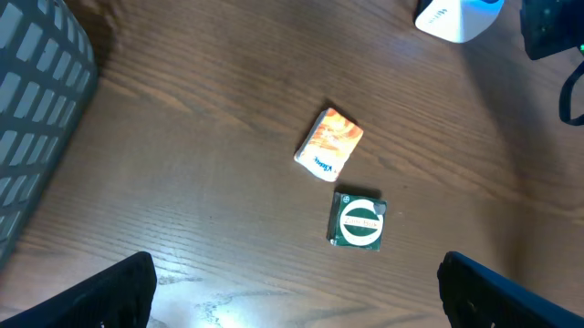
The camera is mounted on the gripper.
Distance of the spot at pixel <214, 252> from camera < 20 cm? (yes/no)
no
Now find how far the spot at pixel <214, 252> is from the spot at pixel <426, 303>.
29.3 cm
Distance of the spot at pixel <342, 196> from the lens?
35.5 cm
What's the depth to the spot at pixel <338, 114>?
35.0 cm
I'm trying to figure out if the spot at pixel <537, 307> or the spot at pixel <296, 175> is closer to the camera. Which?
the spot at pixel <537, 307>
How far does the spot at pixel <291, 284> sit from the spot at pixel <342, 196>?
12.5 cm
